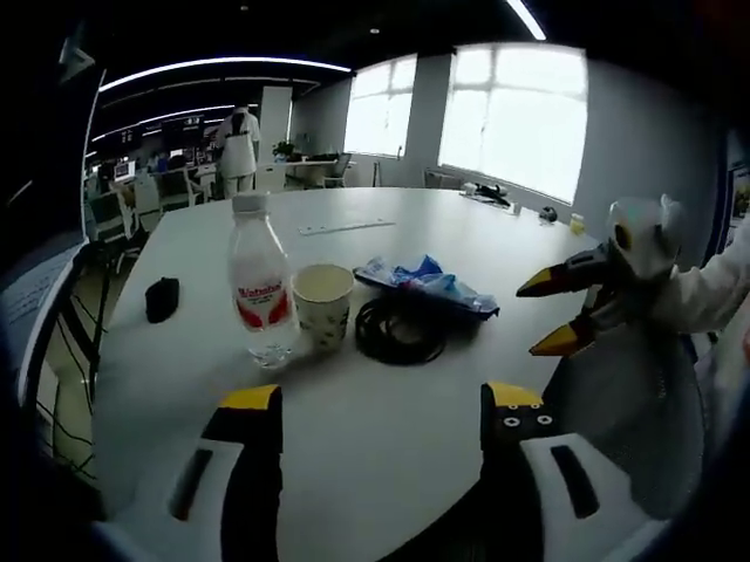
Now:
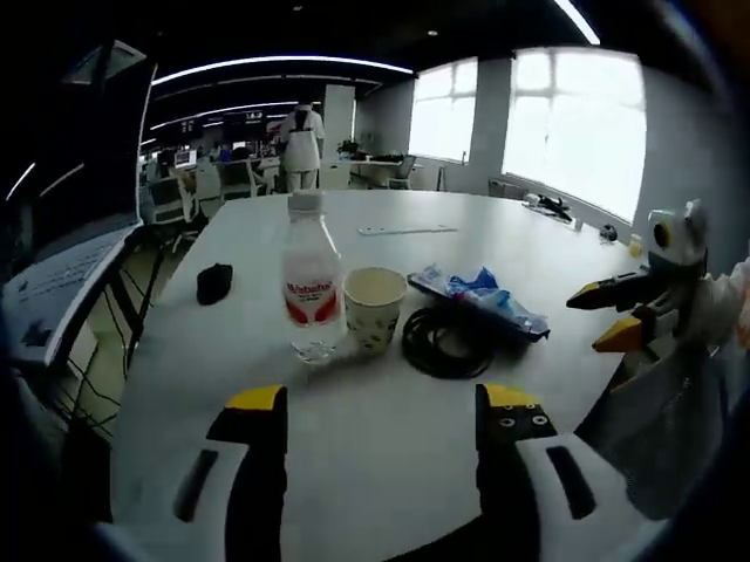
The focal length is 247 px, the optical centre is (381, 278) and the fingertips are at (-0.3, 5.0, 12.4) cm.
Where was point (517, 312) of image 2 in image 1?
[464, 293]
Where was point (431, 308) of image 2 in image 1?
[380, 299]
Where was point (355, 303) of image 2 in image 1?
[306, 301]
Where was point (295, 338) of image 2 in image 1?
[251, 344]
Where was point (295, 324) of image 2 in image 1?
[250, 329]
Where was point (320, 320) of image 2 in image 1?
[273, 322]
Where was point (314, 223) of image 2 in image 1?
[260, 223]
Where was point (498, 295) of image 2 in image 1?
[444, 280]
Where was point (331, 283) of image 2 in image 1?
[280, 284]
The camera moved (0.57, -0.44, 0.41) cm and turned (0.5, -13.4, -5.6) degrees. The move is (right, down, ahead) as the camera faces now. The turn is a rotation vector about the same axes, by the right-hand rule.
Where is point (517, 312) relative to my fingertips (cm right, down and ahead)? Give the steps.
In image 1: (464, 293)
Lens distortion: too large to triangulate
Estimated depth ≈ 26.5 cm
Right of the camera ≈ 16.4 cm
Down from the camera ≈ 4.1 cm
From the fingertips = (right, down, depth) − fingertips = (16.4, 4.1, 26.5) − (-0.3, 5.0, 12.4) = (16.7, -0.9, 14.1) cm
Would closing now pinch that exact spot? no
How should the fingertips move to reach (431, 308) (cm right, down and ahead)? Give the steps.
In image 1: (380, 299)
Lens distortion: small
With the camera's turn undone = (380, 299) rotated by (-0.5, 13.4, 5.6) degrees = (436, 304)
Parallax in x = 436 − 431 = 5 px, too small to triangulate
Estimated depth ≈ 32.7 cm
Right of the camera ≈ 6.8 cm
Down from the camera ≈ 4.0 cm
From the fingertips = (right, down, depth) − fingertips = (6.8, 4.0, 32.7) − (-0.3, 5.0, 12.4) = (7.1, -1.0, 20.3) cm
Would closing now pinch that exact spot? no
